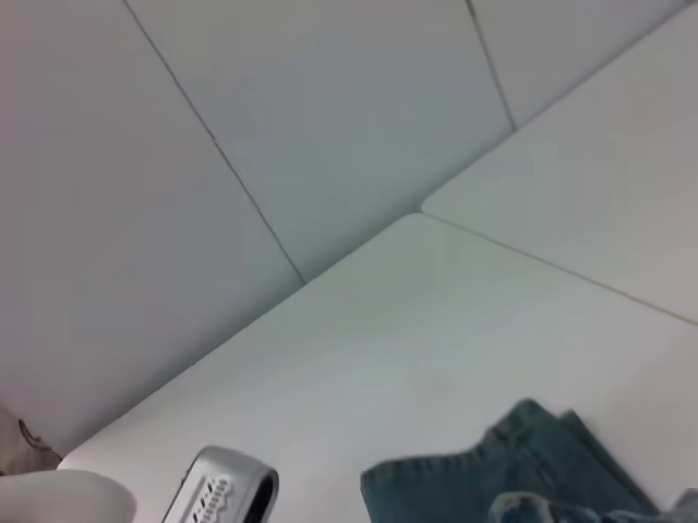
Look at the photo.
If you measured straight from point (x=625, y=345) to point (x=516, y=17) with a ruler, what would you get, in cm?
56.0 centimetres
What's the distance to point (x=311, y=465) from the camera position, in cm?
62.8 centimetres
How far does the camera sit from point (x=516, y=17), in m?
0.941 metres
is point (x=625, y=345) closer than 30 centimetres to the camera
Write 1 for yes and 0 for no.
0
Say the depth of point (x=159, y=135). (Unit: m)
0.795 metres
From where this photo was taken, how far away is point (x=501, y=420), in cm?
55.6 centimetres
